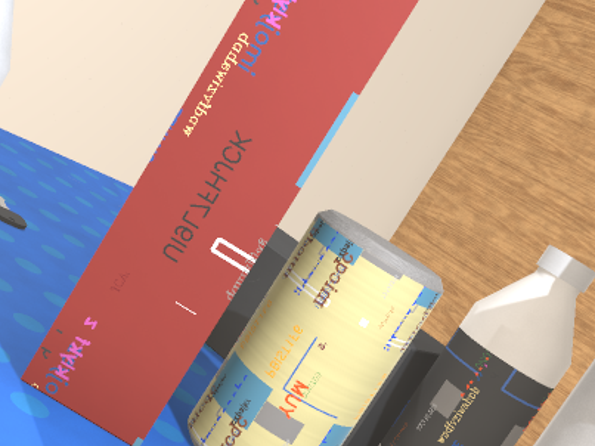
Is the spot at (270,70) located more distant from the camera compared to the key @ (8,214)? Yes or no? no
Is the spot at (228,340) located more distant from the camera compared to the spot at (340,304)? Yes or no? yes
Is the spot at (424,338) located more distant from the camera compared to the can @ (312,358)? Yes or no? yes
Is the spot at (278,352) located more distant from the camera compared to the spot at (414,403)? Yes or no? no
